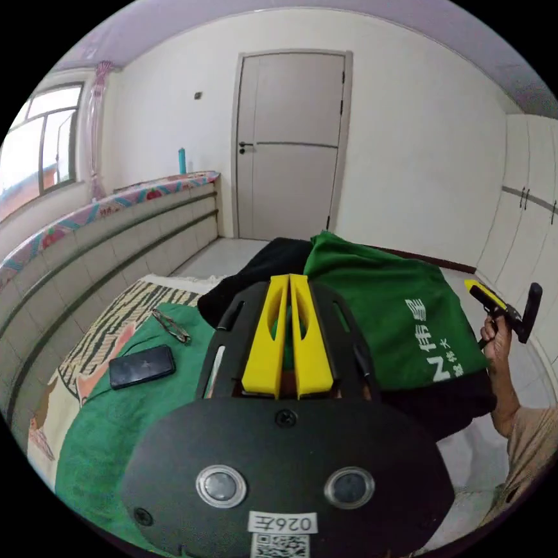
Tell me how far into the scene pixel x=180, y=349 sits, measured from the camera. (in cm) 45.9
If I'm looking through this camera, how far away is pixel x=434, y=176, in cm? 138.8
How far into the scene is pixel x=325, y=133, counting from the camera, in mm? 1565
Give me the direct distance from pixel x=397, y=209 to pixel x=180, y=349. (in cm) 233.0
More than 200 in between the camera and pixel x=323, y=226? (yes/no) No.
